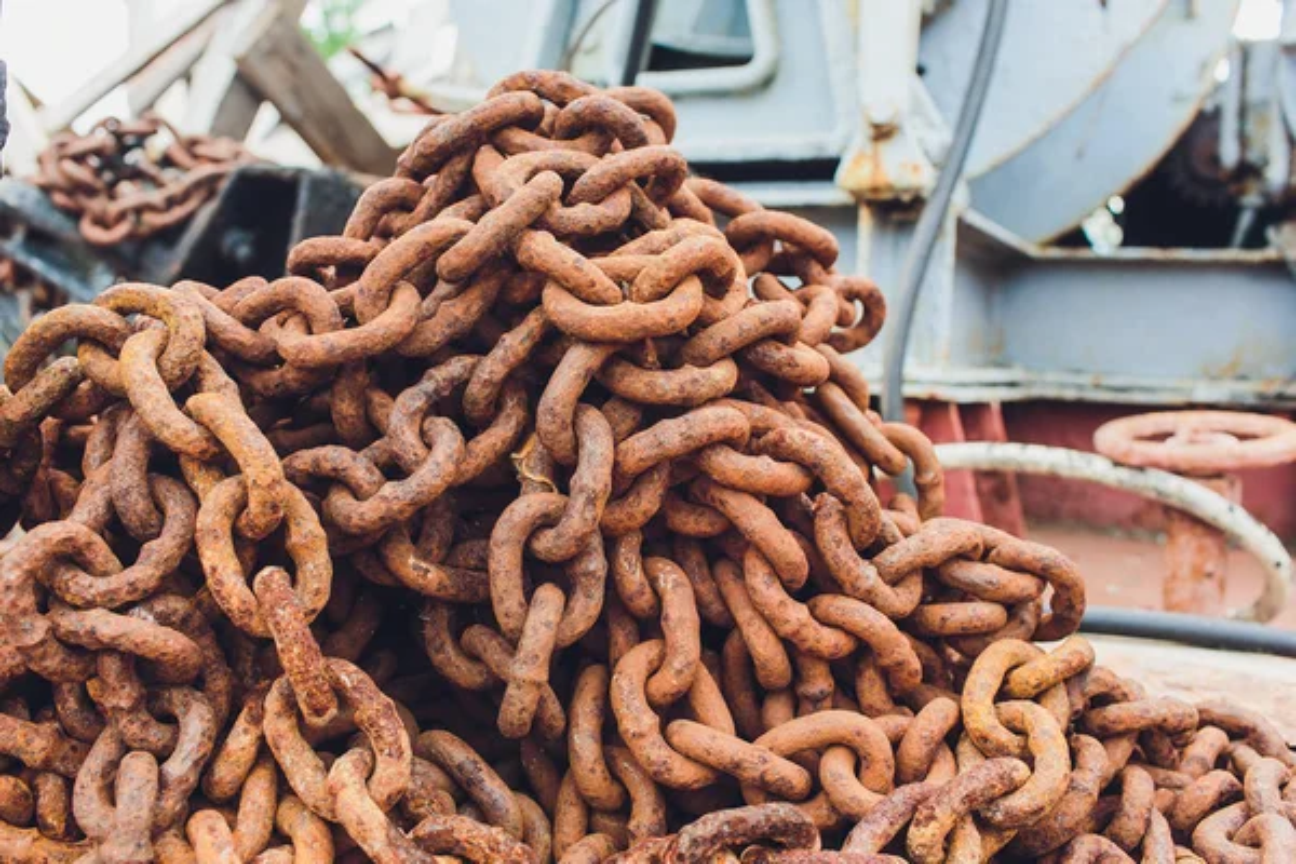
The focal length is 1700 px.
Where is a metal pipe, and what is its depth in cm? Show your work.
Position in the image: (1148, 489)
Endpoints: (940, 446), (1290, 562)
Apparent span = sqrt((1290 - 940)**2 + (562 - 446)**2) = 369 px
True span ~ 66.3 cm
Depth = focal length * true span / apparent span = 1700 * 66.3 / 369 = 305.4 cm
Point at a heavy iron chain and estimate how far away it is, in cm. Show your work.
Position in the image: (135, 176)
Endpoints: (33, 182), (251, 160)
Apparent span = sqrt((251 - 33)**2 + (182 - 160)**2) = 219 px
True span ~ 49.7 cm
Depth = focal length * true span / apparent span = 1700 * 49.7 / 219 = 385.8 cm
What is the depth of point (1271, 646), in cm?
270.7
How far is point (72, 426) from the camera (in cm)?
207.7
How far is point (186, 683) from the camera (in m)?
1.969
